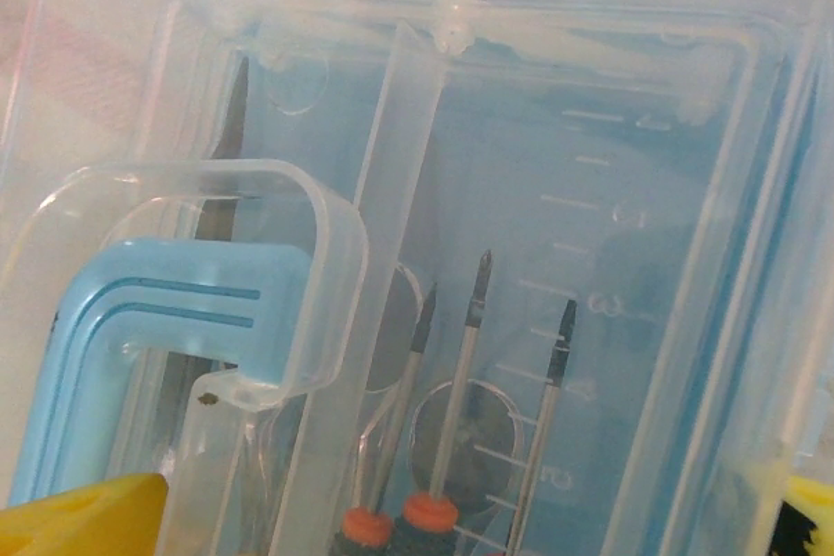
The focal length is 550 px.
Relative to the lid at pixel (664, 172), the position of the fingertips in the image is lower.
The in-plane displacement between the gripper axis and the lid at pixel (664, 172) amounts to 71 mm to the right and 32 mm up.
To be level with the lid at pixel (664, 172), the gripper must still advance 105 mm.
